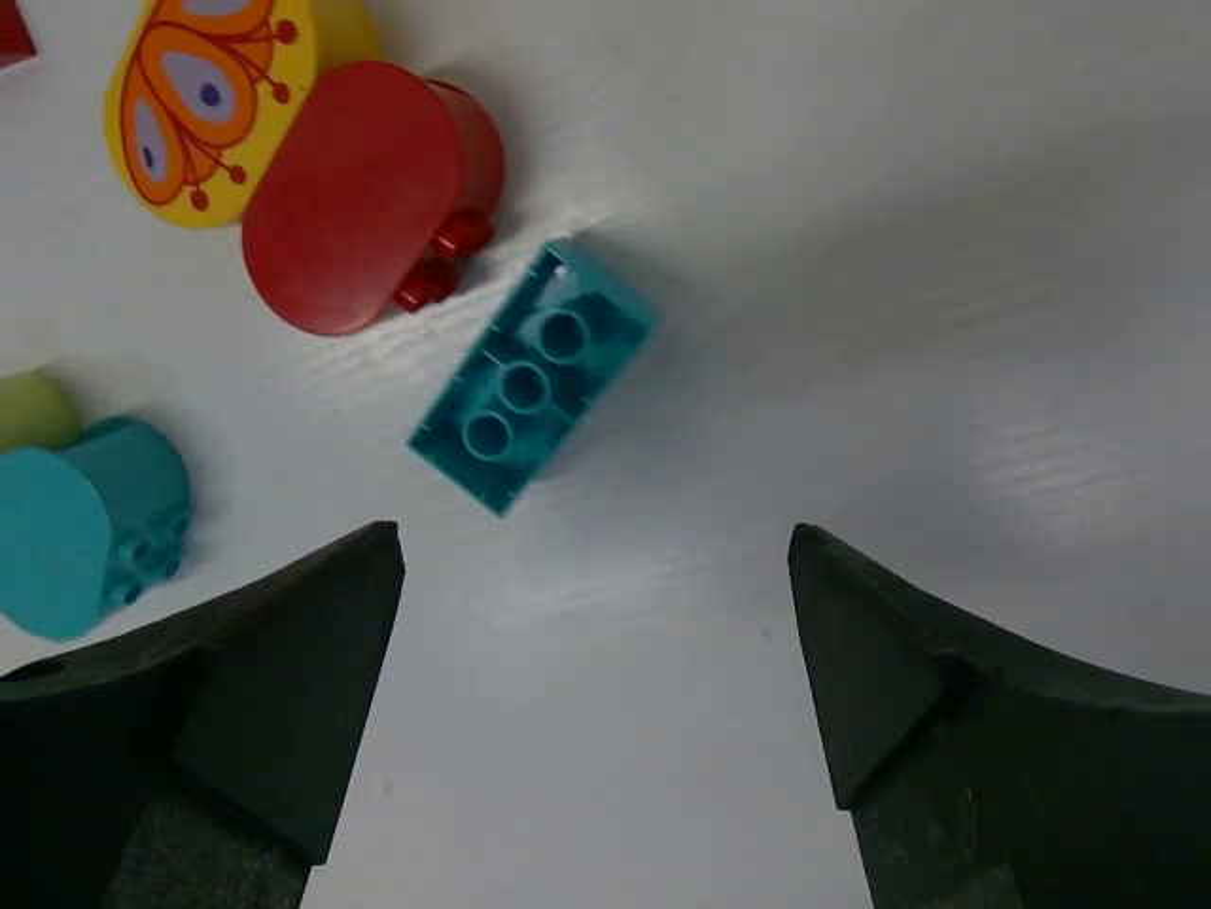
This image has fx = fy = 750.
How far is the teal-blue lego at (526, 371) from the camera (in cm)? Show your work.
Physical size ~ 3.1 cm
Endpoints: (481, 337), (585, 416)
Apparent size = sqrt((585 - 481)**2 + (416 - 337)**2) = 131 px
Distance from the camera = focal length * physical size / apparent size = 750 * 3.1 / 131 = 17.7 cm
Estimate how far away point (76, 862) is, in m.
0.066
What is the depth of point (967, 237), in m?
0.173
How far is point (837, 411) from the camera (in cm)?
19.0
